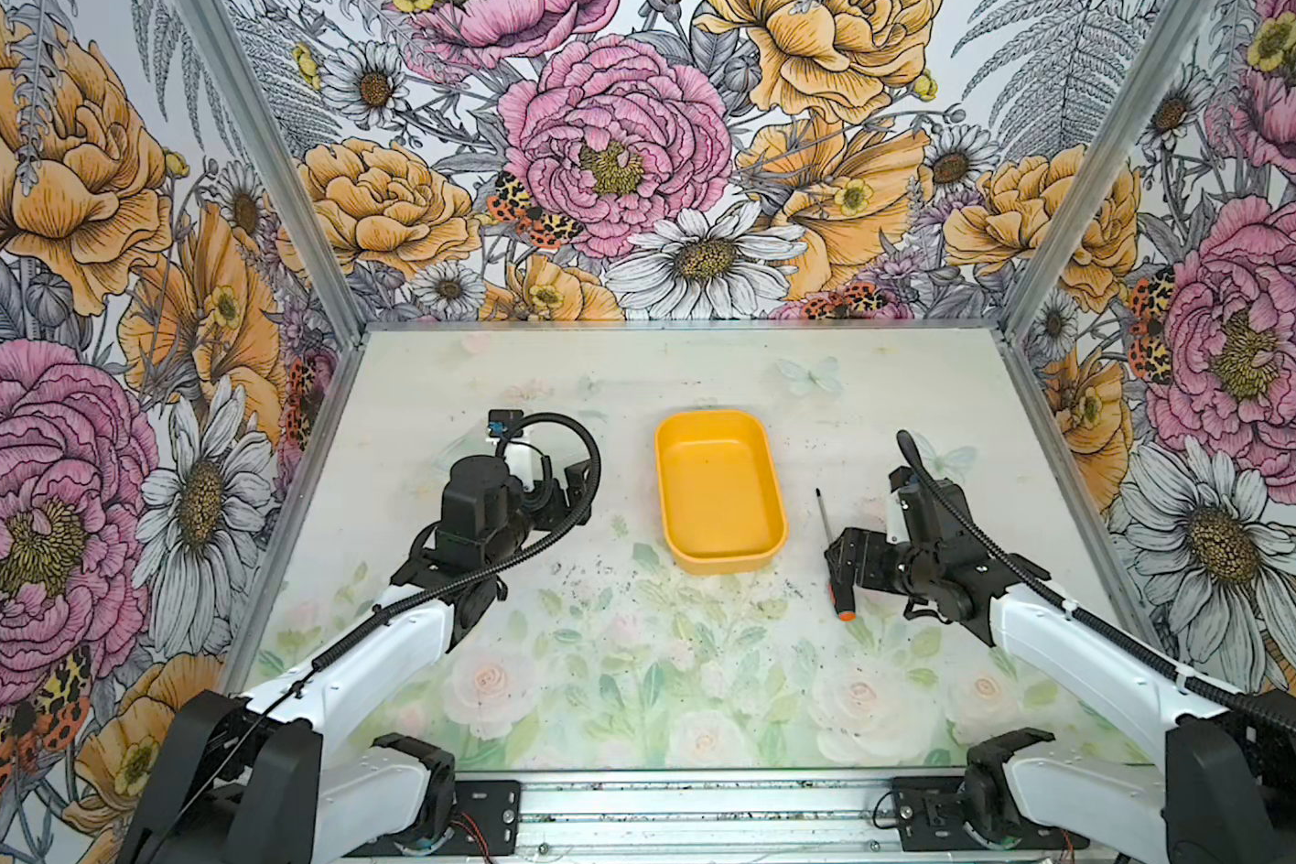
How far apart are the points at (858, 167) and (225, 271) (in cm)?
89.8
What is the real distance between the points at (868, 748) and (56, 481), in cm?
88.8
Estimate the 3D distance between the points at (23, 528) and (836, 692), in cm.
85.1
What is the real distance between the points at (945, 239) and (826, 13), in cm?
43.9
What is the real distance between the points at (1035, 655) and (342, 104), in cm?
104.5
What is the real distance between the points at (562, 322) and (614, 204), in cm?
27.3
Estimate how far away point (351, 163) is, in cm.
103.5
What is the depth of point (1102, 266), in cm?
104.8
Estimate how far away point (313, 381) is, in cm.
115.8
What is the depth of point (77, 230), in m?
0.677
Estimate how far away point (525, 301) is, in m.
1.245
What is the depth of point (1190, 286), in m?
0.875
